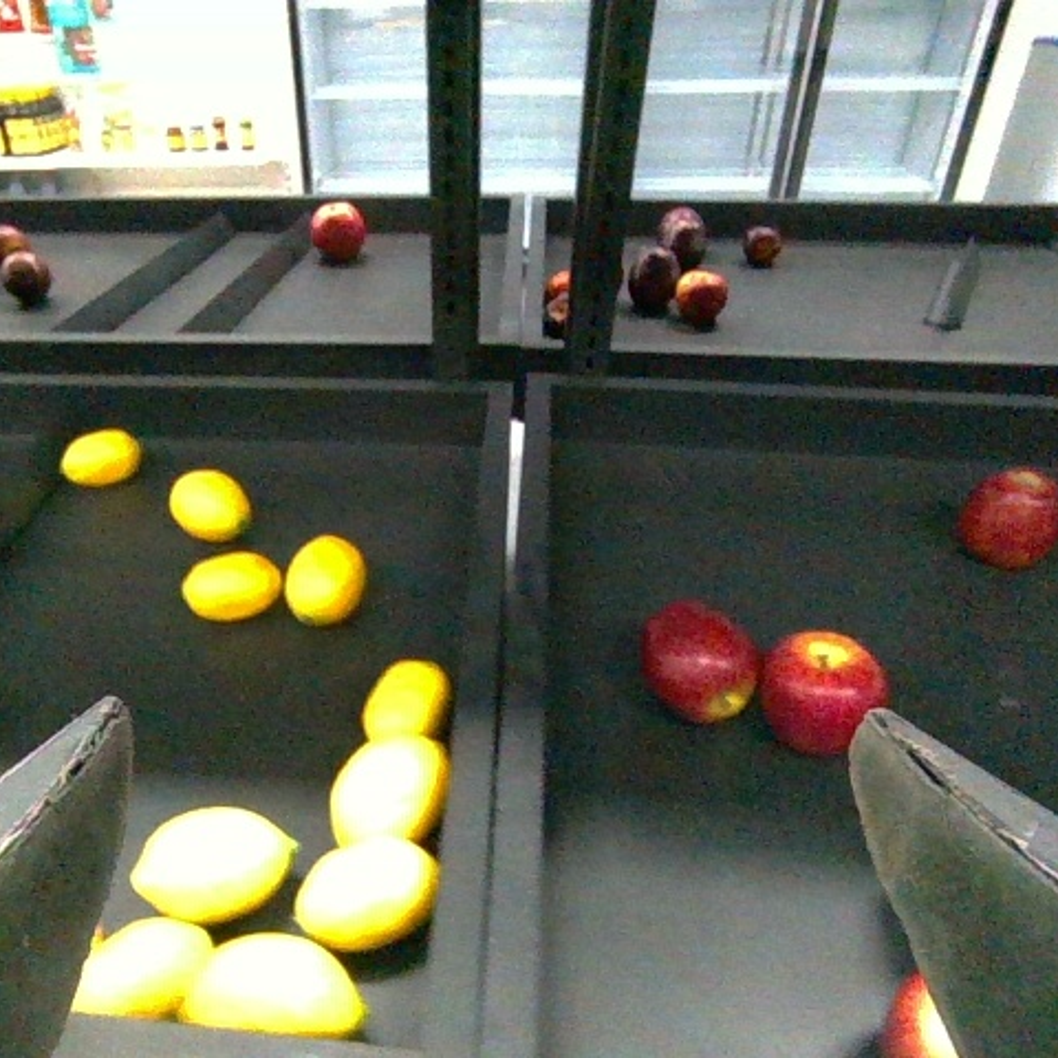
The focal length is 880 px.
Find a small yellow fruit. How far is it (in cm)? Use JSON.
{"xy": [265, 981], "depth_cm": 43.5}
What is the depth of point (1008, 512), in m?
0.784
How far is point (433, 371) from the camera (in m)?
0.972
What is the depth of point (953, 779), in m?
0.085
